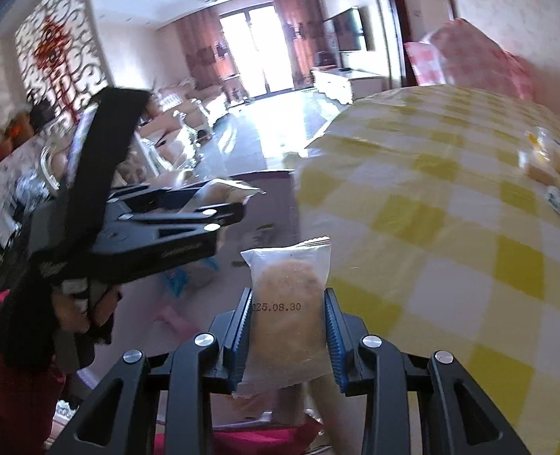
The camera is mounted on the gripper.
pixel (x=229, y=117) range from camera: 399.9 cm
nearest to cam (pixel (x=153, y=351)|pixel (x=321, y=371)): pixel (x=321, y=371)
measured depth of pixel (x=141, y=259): 11.1 cm
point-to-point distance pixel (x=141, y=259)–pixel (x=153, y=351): 23.9 cm
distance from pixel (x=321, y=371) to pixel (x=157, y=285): 32.0 cm
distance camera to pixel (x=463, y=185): 20.7 cm
